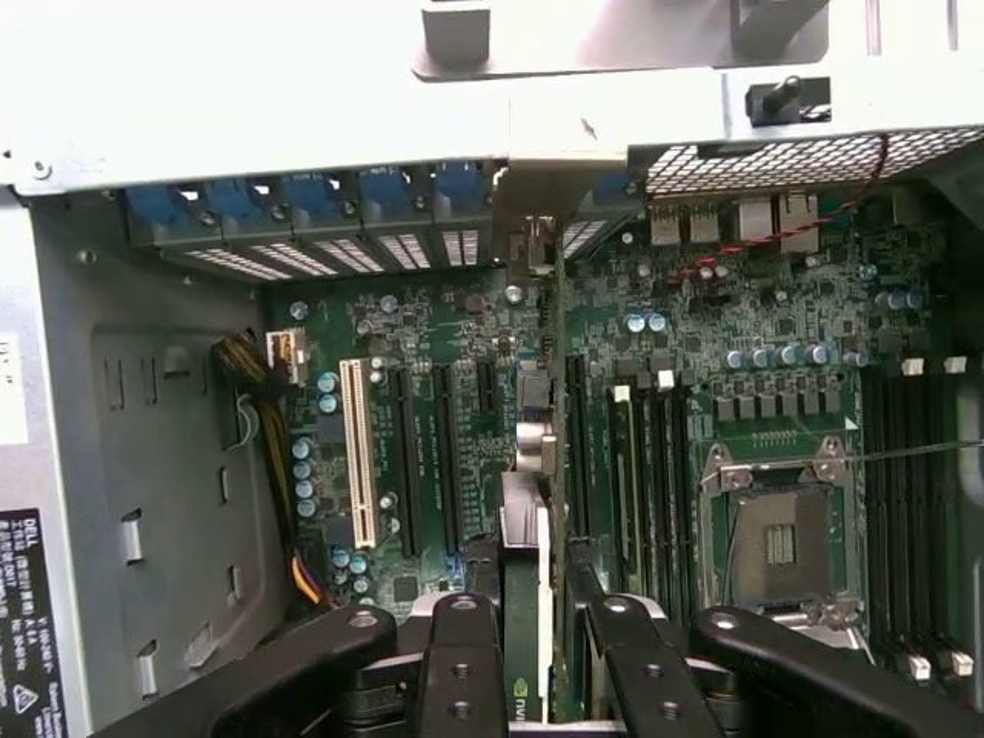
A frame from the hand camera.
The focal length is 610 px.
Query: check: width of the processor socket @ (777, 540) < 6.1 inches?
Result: yes
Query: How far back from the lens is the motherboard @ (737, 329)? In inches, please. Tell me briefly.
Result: Roughly 11.3 inches.
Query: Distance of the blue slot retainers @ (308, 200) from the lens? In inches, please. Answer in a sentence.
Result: The camera is 6.4 inches from the blue slot retainers @ (308, 200).
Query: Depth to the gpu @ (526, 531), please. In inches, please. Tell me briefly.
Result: Depth: 5.5 inches.
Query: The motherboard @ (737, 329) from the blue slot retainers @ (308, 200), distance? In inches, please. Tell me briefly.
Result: About 8.2 inches.
